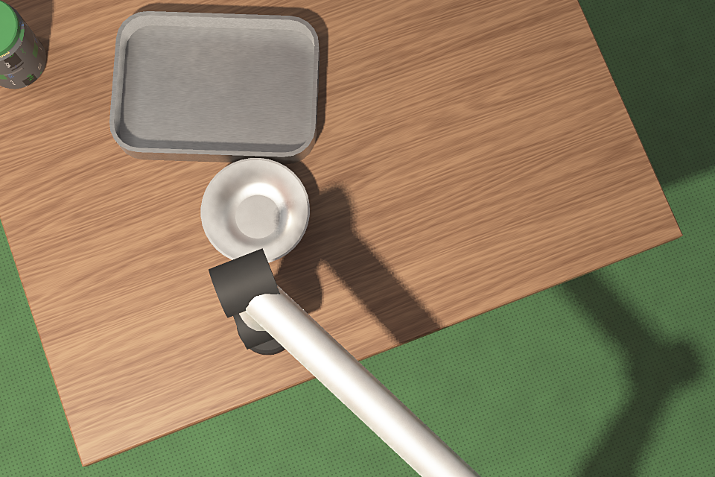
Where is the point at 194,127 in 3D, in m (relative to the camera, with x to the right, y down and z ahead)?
(-0.234, -0.159, 1.606)

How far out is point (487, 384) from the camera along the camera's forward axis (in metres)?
2.227

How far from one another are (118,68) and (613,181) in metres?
0.721

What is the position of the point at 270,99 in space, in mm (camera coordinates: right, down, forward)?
(-125, -200, 1614)

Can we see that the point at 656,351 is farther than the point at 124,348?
Yes

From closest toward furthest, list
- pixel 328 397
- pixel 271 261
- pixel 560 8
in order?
pixel 271 261
pixel 560 8
pixel 328 397

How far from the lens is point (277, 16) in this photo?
1.597 metres

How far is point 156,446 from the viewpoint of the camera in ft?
7.225

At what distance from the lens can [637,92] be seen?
2.342 m

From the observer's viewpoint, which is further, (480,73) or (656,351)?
(656,351)

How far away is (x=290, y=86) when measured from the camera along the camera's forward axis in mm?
1618

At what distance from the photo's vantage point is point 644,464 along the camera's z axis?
2198 mm

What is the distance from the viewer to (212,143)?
1.601 m

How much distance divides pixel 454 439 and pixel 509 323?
0.256 meters

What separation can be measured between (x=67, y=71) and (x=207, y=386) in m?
0.501

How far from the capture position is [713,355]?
2239 millimetres

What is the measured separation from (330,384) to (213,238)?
33.5 centimetres

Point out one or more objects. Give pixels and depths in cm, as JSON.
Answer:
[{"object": "bowl", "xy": [255, 209], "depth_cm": 158.2}]
